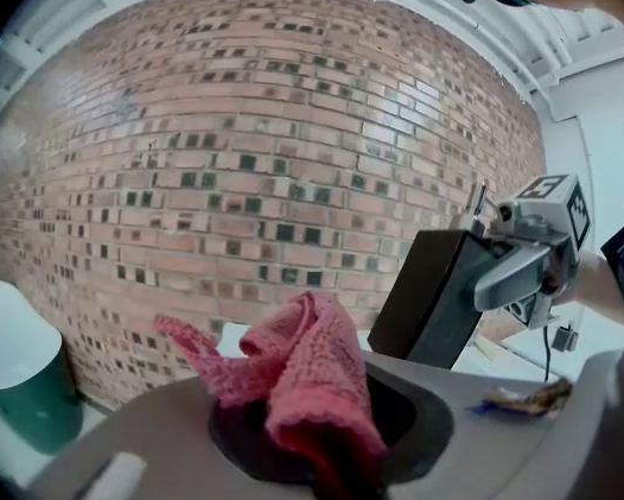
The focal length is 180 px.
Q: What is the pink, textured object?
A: A cloth
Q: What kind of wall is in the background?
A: A brick wall
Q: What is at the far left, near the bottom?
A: A green and white bin
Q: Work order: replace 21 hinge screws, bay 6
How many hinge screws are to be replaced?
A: 21 hinge screws
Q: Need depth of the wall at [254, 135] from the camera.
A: Approximately 487 millimeters.
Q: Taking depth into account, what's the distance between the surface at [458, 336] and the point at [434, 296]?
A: Close to 47 millimeters.
